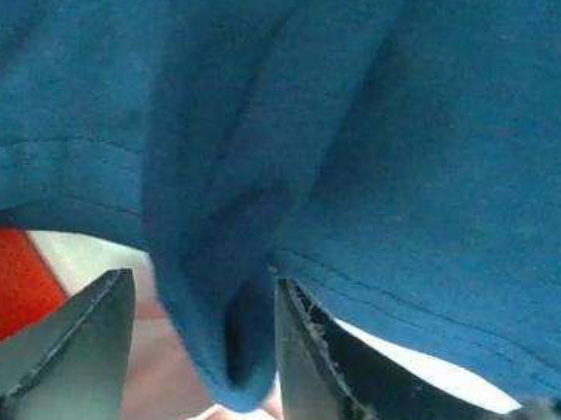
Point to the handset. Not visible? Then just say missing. missing
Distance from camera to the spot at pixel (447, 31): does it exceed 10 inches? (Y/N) N
